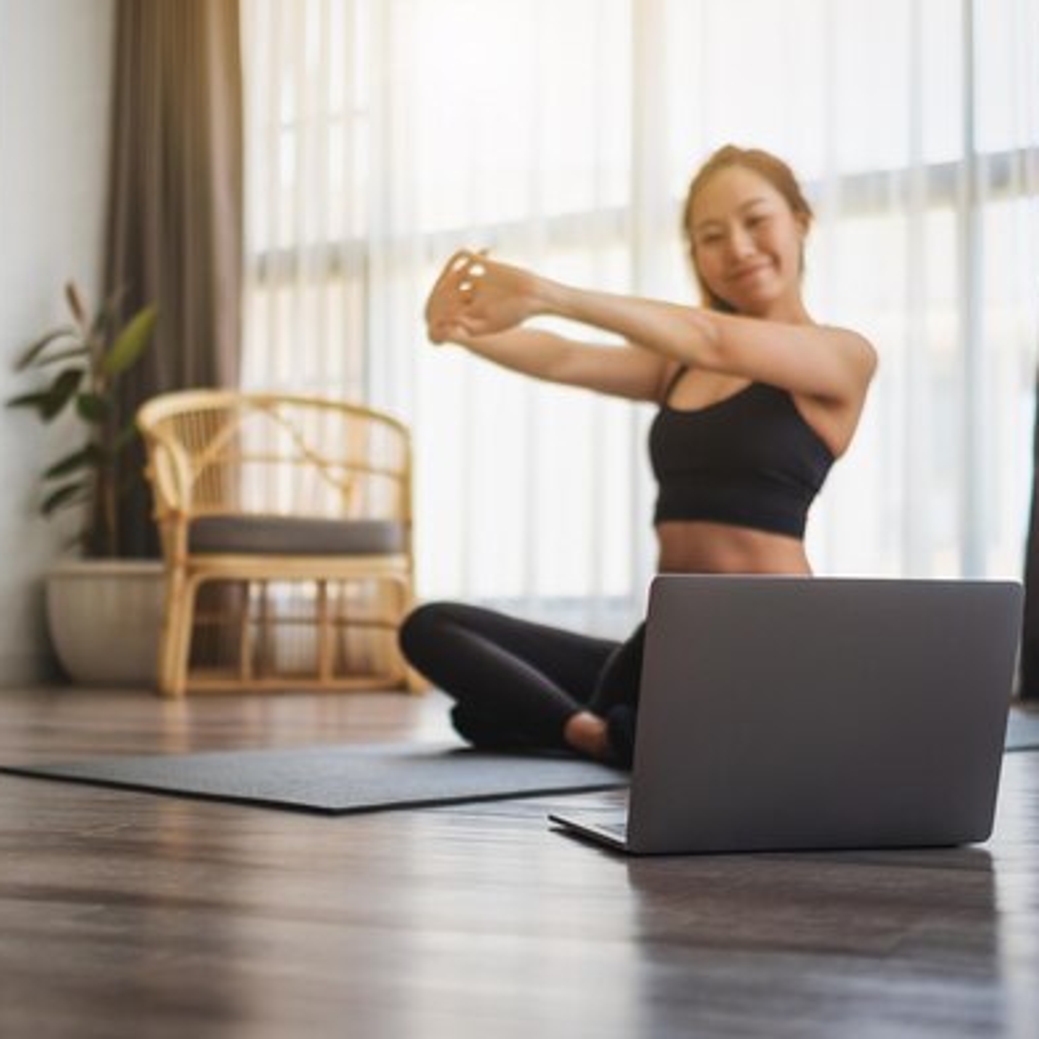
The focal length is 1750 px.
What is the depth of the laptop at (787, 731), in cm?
138.5
